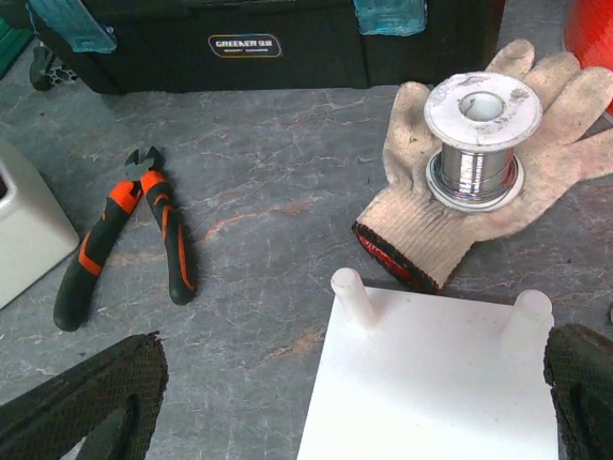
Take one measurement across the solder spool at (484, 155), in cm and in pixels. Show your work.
Real size ≈ 8.4 cm
Edge pixels: (481, 73), (486, 210)
Size in pixels = √((486 - 481)² + (210 - 73)²) = 137 px
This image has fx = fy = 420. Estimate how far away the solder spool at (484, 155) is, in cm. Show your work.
Depth = focal length · real size / size in pixels = 420 · 8.4 / 137 = 25.8 cm
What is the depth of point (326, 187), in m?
0.307
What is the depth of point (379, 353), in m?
0.222
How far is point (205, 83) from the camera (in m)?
0.381
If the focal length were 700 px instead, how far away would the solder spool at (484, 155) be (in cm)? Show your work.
Depth = focal length · real size / size in pixels = 700 · 8.4 / 137 = 42.9 cm
